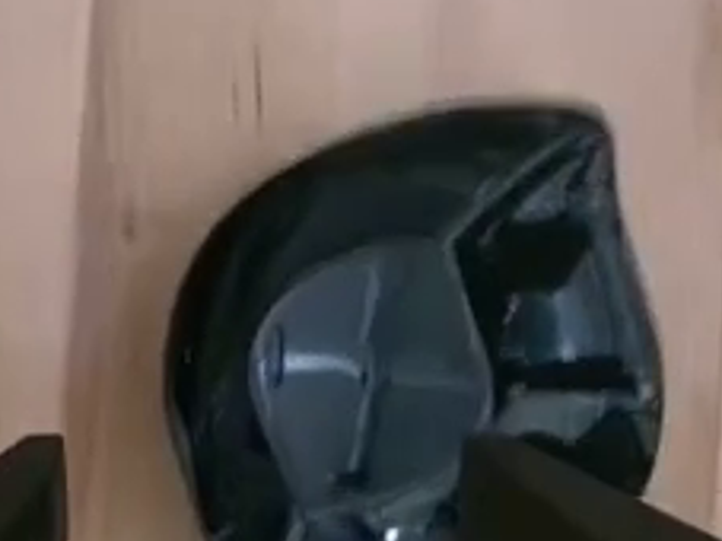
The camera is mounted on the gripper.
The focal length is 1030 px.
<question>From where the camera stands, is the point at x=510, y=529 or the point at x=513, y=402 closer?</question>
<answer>the point at x=510, y=529</answer>
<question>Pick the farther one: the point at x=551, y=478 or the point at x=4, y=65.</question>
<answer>the point at x=4, y=65</answer>
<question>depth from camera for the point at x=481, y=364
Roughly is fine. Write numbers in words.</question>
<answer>seventeen centimetres</answer>
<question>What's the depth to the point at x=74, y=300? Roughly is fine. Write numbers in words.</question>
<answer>seventeen centimetres</answer>
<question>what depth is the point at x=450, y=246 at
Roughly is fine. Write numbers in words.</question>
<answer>seventeen centimetres</answer>
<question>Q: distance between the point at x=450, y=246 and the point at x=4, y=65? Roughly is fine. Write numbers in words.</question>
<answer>eight centimetres</answer>
